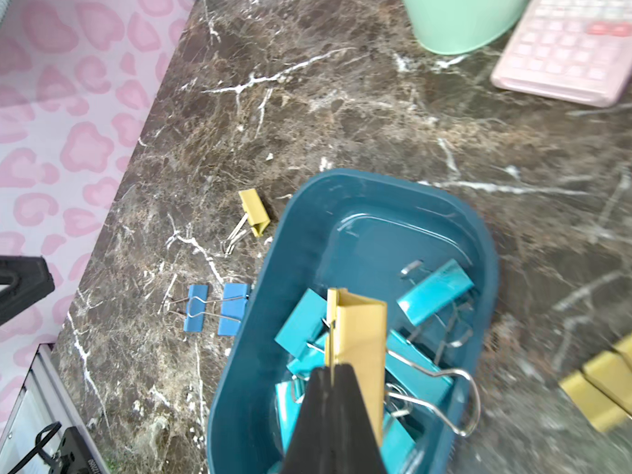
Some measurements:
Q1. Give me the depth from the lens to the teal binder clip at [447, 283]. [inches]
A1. 8.5

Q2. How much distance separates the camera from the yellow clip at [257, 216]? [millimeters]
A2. 343

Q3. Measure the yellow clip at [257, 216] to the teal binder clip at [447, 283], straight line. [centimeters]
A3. 20.9

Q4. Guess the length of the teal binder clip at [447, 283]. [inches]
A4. 2.0

